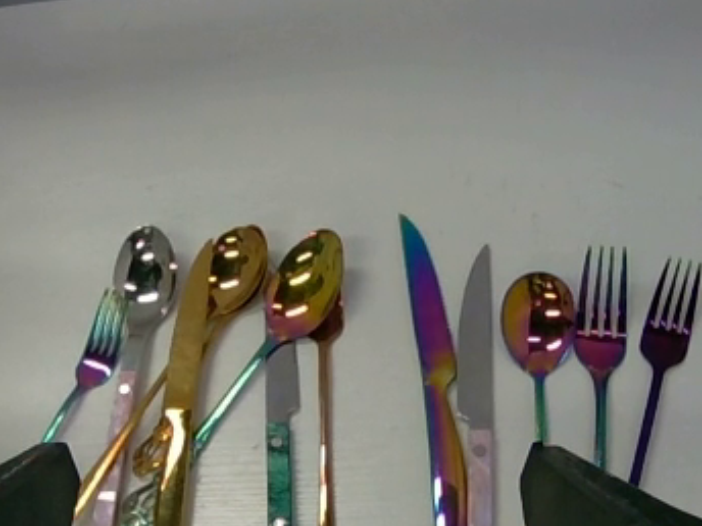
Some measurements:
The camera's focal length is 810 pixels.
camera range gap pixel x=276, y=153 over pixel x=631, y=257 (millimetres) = 82
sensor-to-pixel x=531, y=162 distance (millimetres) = 517
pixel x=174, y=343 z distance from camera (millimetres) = 457
